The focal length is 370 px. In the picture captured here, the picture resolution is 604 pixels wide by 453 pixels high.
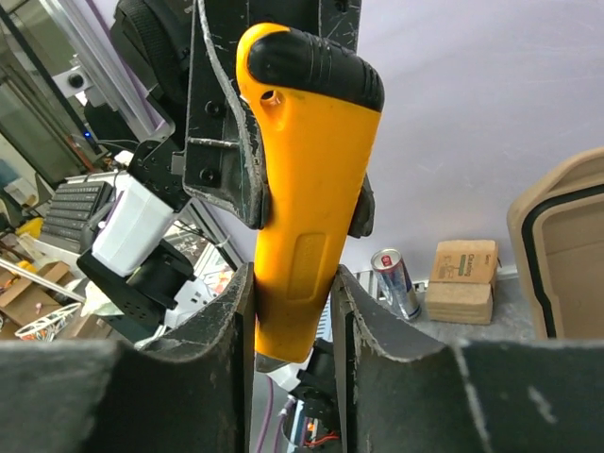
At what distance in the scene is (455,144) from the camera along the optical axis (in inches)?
23.21

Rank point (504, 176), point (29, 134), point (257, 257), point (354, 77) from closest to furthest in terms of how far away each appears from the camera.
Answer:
1. point (354, 77)
2. point (257, 257)
3. point (504, 176)
4. point (29, 134)

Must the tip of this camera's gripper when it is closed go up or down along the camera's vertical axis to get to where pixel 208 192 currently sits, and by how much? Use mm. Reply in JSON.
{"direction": "up", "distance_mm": 33}

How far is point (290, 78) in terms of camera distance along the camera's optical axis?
88mm

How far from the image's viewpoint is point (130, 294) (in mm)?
451

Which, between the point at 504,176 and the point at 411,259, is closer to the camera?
the point at 504,176

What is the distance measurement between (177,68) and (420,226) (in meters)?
0.565

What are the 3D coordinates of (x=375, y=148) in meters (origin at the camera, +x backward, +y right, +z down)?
(-0.625, 0.126, -0.134)

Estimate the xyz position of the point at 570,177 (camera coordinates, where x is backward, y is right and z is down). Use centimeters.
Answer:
(-18.0, 13.3, -2.5)

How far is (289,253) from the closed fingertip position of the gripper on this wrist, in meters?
0.034

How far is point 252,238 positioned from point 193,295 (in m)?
0.327

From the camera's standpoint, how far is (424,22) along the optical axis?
496mm

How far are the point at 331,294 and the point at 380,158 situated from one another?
20.71 inches

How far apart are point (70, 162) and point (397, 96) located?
4832mm

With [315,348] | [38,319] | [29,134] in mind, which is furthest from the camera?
[29,134]

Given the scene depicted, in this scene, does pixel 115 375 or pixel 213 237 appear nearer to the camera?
pixel 115 375

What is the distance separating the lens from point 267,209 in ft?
0.367

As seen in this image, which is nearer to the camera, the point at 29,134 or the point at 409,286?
the point at 409,286

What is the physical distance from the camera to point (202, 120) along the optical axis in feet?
0.543

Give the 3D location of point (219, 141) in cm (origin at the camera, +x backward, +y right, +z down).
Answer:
(-16.5, -3.6, -3.9)

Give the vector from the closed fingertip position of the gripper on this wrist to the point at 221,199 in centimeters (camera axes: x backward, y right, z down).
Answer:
(-0.5, -3.1, -2.9)

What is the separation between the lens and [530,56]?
0.493 meters

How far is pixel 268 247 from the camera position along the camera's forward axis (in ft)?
0.386

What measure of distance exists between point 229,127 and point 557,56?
1.720ft

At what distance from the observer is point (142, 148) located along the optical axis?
29.4 centimetres

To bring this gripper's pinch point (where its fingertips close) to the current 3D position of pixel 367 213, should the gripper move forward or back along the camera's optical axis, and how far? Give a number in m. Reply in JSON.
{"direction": "back", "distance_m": 0.030}

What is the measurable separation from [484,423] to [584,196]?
194 mm
